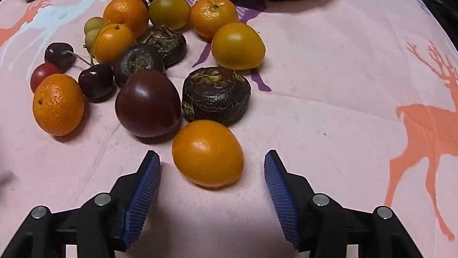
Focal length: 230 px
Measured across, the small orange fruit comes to 34 mm.
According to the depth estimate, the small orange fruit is 109 mm from the camera.
